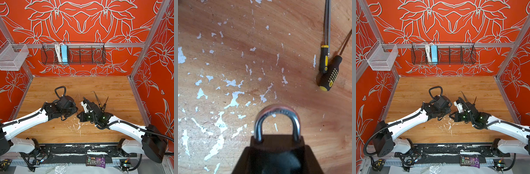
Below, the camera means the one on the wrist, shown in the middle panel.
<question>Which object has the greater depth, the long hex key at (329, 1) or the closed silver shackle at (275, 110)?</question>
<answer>As for the long hex key at (329, 1) and the closed silver shackle at (275, 110), the farther away is the long hex key.</answer>
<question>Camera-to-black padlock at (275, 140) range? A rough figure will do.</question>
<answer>The depth of the black padlock at (275, 140) is 9 centimeters.</answer>
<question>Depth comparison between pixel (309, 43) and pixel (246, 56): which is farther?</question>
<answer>Between pixel (309, 43) and pixel (246, 56), the object deeper in the scene is pixel (309, 43).</answer>
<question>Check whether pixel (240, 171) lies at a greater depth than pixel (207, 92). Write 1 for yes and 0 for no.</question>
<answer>0</answer>
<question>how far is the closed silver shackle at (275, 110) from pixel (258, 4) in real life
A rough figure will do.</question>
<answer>Measured point to point, pixel (258, 4) and the closed silver shackle at (275, 110) are 20 centimeters apart.</answer>
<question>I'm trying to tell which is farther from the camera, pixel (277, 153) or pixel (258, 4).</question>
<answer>Of pixel (277, 153) and pixel (258, 4), the camera is farther from pixel (258, 4).</answer>
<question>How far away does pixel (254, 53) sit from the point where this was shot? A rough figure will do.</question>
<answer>From where the picture was taken, pixel (254, 53) is about 24 centimeters away.</answer>
